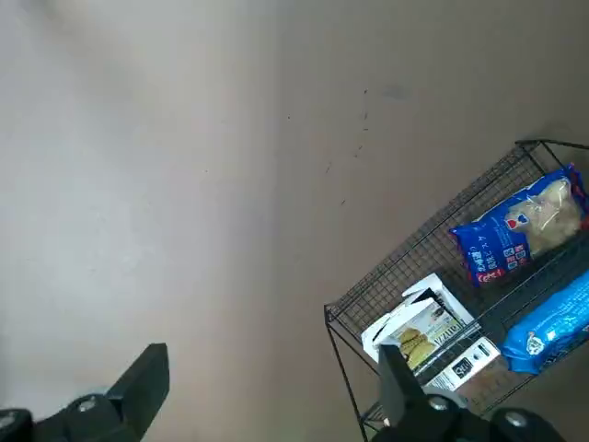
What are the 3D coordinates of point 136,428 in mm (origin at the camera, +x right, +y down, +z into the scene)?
(-49, 63, 109)

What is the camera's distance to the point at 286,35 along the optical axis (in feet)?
1.719

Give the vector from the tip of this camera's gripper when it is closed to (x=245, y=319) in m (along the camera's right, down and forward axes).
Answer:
(-0.077, 0.109, 0.449)

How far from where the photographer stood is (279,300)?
0.596m

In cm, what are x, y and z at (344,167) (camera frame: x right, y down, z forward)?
(7.6, -8.6, 55.2)

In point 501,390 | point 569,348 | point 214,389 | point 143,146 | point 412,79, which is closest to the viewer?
point 569,348

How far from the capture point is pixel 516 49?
0.508 metres

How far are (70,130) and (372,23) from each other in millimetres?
497

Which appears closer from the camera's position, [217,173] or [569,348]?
[569,348]

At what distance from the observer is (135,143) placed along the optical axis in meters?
0.565

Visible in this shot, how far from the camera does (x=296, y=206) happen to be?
0.567 metres

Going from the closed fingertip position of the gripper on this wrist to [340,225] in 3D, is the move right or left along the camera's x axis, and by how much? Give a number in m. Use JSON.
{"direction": "right", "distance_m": 0.080}

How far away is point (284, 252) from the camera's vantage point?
1.907 ft

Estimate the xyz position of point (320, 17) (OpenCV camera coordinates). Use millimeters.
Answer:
(36, -300, 517)

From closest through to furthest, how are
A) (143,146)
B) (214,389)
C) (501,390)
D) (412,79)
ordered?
(501,390)
(412,79)
(143,146)
(214,389)

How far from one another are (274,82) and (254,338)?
0.418 meters

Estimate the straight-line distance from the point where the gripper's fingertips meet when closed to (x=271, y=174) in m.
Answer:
0.427

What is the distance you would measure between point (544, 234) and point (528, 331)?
180 millimetres

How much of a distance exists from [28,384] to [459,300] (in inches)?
30.71

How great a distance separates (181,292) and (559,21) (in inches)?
27.54

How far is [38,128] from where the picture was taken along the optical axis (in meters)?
0.570

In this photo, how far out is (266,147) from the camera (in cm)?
55.4

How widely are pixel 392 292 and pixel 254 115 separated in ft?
1.168

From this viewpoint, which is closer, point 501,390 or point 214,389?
point 501,390

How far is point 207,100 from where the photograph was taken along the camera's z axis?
1.796ft

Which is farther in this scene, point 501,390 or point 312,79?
point 312,79

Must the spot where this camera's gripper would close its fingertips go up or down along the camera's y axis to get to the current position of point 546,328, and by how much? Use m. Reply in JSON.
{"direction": "down", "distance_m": 0.059}
